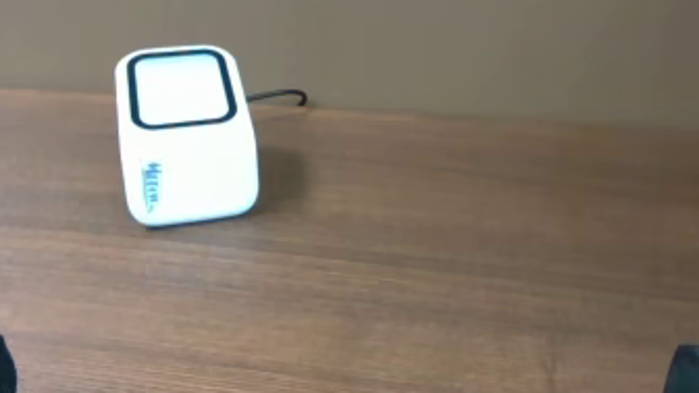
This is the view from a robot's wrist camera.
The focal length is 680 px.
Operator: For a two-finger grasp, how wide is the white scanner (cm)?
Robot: 9 centimeters
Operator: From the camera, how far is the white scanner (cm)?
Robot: 46 centimeters
